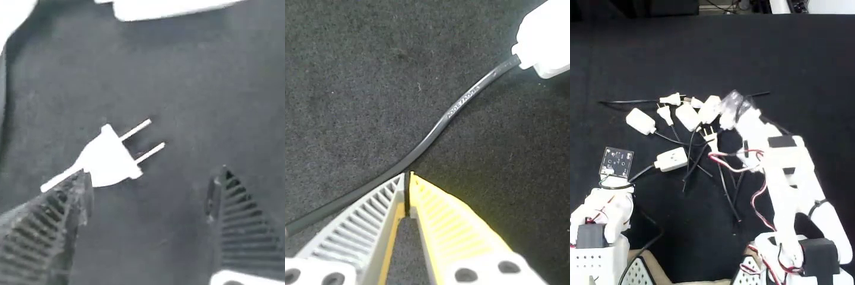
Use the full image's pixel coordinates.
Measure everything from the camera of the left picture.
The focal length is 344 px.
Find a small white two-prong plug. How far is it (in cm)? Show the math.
Location: (110, 158)
Edge pixels: (95, 138), (107, 186)
Apparent size = √((107 - 95)² + (186 - 138)²) = 49 px
True size ≈ 2.2 cm
Distance = focal length × true size / apparent size = 344 × 2.2 / 49 = 15.4 cm
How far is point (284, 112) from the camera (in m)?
0.167
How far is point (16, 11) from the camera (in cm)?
12.2
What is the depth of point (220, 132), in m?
0.161
